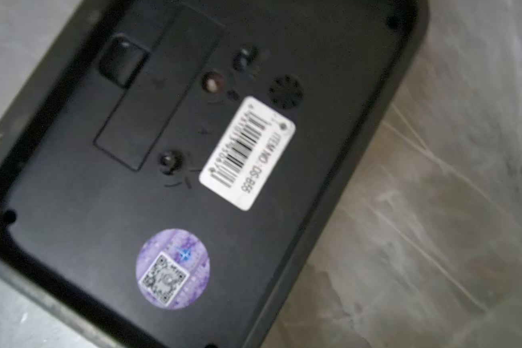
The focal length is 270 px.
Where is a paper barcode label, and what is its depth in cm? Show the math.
Position in the image: (237, 169)
Edges: (221, 196), (273, 109)
Apparent size = √((273 − 221)² + (196 − 109)²) = 101 px
True size ≈ 3.4 cm
Distance = focal length × true size ÷ apparent size = 270 × 3.4 ÷ 101 = 9.1 cm
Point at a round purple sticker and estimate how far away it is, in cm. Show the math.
Position in the image: (173, 259)
Edges: (136, 269), (209, 269)
Apparent size = 209 − 136 = 73 px
True size ≈ 2.4 cm
Distance = focal length × true size ÷ apparent size = 270 × 2.4 ÷ 73 = 8.9 cm
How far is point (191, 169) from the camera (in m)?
0.092
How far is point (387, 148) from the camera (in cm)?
12.8
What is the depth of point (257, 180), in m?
0.091
